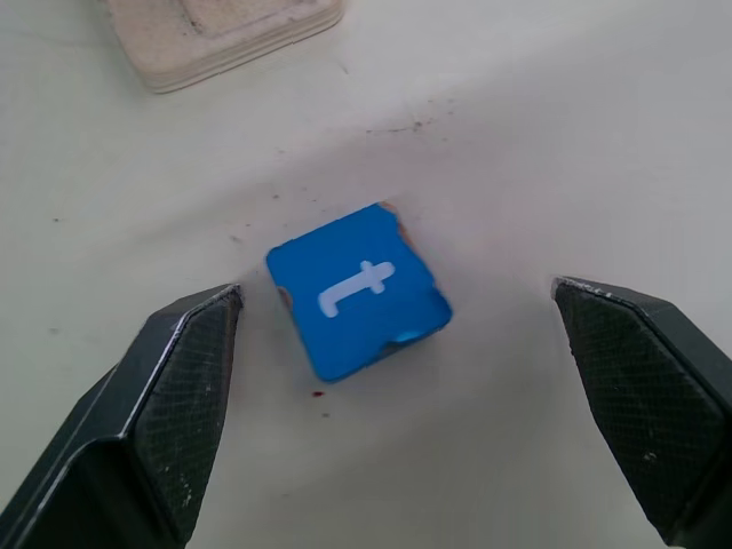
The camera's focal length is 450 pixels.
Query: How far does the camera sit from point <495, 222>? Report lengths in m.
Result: 0.118
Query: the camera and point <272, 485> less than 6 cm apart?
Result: No
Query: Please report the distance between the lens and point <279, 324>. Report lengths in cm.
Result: 10.7
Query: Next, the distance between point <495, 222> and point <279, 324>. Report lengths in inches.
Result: 2.4
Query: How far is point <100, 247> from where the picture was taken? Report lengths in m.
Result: 0.110
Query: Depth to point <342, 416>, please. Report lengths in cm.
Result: 9.9
